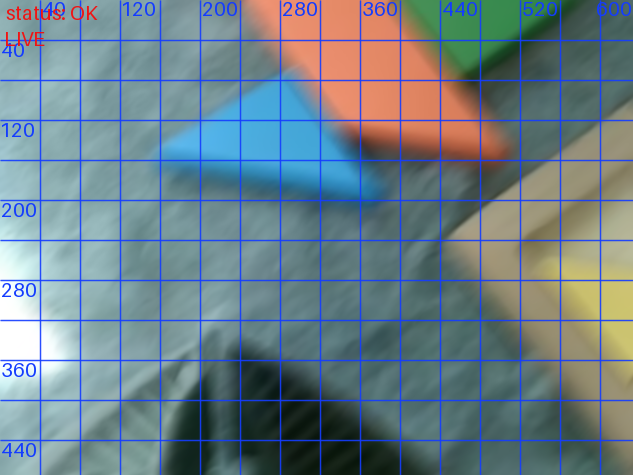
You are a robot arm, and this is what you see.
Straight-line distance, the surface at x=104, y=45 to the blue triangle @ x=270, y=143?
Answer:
0.043 metres
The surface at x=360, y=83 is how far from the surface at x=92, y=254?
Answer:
0.060 metres
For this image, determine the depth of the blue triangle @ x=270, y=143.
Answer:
0.139 metres
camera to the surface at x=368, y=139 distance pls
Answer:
0.142 metres
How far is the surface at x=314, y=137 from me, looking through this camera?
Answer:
0.140 metres
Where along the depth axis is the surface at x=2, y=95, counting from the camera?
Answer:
0.150 metres
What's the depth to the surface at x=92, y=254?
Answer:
0.141 metres
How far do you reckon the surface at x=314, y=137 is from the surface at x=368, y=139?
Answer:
0.010 metres
